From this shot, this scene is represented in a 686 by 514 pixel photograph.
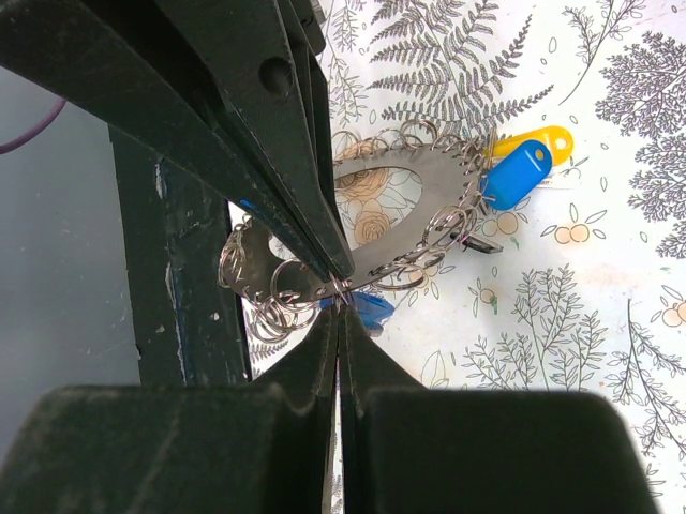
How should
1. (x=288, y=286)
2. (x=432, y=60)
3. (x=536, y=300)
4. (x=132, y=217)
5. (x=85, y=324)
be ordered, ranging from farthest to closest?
1. (x=85, y=324)
2. (x=132, y=217)
3. (x=432, y=60)
4. (x=536, y=300)
5. (x=288, y=286)

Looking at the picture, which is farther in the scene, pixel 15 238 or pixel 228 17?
pixel 15 238

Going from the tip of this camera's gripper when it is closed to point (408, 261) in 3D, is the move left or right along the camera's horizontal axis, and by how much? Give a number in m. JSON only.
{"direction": "right", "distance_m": 0.027}

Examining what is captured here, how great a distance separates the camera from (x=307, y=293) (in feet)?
0.55

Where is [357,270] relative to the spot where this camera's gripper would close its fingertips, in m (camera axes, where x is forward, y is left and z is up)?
(0.019, -0.007, 0.016)

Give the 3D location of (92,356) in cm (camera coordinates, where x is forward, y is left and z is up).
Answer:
(40.4, 24.3, -9.2)

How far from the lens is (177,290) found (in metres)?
0.35

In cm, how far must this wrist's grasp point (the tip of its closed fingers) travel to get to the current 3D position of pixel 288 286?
3.3

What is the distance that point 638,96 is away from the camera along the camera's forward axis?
21.1 cm

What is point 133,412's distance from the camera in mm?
32

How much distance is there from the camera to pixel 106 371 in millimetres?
394

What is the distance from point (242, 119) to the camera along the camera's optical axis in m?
0.10

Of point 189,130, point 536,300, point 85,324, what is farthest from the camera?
point 85,324

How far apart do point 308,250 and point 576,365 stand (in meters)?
0.17

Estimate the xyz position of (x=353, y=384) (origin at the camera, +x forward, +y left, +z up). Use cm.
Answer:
(7.8, -0.2, -2.3)

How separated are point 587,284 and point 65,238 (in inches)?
18.23

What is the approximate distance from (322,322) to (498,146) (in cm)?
17.3

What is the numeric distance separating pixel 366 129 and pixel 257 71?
0.618ft

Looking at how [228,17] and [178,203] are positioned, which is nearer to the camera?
[228,17]

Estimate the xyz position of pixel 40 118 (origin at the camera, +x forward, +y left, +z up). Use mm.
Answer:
(453, 330, 156)

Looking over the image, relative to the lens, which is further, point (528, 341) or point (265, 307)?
point (528, 341)

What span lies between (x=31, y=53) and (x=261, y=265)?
0.12 meters

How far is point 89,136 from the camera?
0.41 metres

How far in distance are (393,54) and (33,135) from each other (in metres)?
0.35

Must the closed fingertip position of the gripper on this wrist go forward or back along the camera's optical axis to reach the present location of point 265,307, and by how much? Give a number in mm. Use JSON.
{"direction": "forward", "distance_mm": 32}

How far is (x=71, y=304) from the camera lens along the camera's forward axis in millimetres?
421

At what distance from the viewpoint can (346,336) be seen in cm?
11.0
